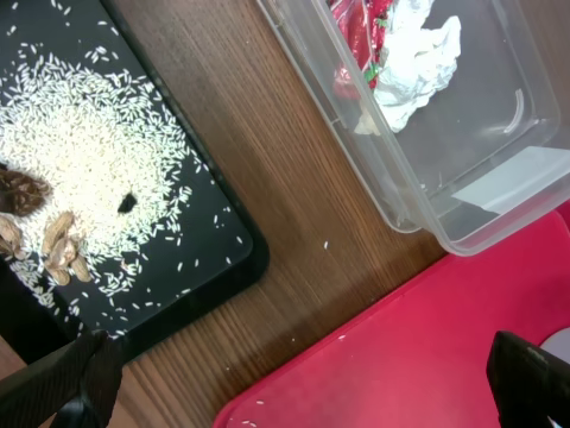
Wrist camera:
Depth reading at the spot at <31, 233> in m? Return JSON.
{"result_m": 0.295}
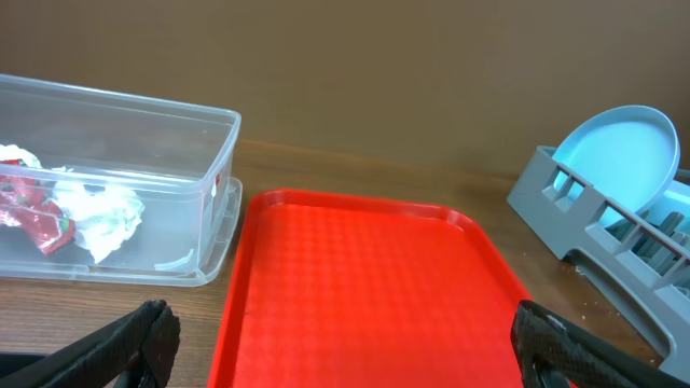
Depth reading at the spot at <65, 88> in m? Return JSON.
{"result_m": 0.373}
